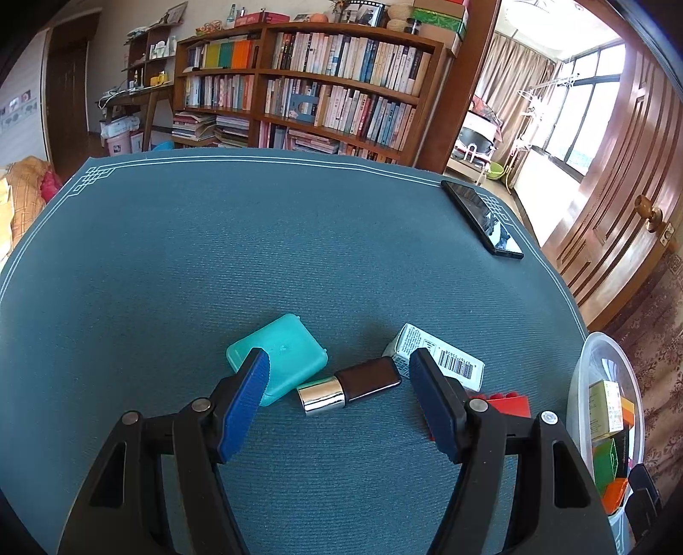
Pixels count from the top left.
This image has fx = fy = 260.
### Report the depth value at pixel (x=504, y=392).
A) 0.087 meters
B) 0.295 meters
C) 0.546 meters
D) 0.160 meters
D

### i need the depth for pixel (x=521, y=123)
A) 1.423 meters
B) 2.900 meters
B

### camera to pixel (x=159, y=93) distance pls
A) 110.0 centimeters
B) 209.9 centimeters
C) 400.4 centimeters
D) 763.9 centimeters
A

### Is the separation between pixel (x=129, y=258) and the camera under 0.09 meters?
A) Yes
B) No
B

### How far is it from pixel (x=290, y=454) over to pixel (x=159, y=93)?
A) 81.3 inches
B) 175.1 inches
A

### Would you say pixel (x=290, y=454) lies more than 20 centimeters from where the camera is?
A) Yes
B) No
B

